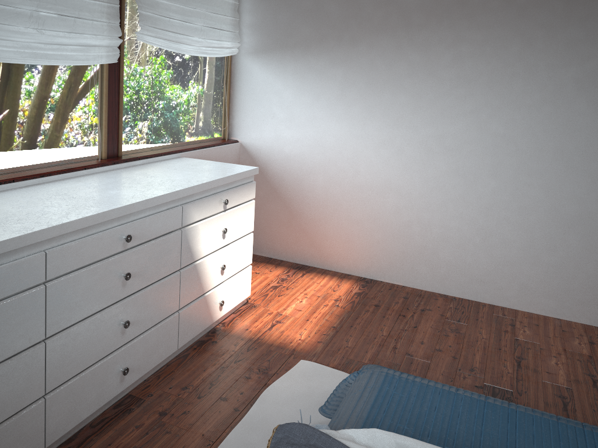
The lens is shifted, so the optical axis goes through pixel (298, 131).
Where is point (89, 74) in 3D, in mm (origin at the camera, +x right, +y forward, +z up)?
(-1150, 2791, 314)

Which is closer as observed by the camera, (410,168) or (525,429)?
(525,429)

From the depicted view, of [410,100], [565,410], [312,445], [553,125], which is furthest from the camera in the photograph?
[410,100]

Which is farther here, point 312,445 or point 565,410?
point 565,410

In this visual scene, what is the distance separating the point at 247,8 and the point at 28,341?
2894mm

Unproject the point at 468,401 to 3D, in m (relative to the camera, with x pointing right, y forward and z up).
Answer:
(0.62, 1.87, -0.99)

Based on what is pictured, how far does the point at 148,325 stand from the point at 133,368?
18 centimetres

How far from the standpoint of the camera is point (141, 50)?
3.15 metres

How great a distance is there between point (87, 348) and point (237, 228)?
1.15m

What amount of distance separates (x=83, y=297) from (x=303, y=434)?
99cm

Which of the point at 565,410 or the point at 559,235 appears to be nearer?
the point at 565,410

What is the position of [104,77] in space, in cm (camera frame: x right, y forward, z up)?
(-110, 288, 31)

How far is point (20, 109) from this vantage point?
243cm

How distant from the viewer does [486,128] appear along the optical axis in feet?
11.1

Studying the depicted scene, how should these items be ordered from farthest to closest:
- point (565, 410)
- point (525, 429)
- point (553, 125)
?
point (553, 125) > point (565, 410) > point (525, 429)

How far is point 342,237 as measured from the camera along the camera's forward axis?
3.84m

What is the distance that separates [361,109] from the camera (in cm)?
371

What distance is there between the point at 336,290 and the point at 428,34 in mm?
1875

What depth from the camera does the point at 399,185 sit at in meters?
3.64

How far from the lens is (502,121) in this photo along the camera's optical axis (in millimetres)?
3335

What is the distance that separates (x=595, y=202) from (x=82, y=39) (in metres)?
3.12

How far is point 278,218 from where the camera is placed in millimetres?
4047

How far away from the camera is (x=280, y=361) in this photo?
2.60 m
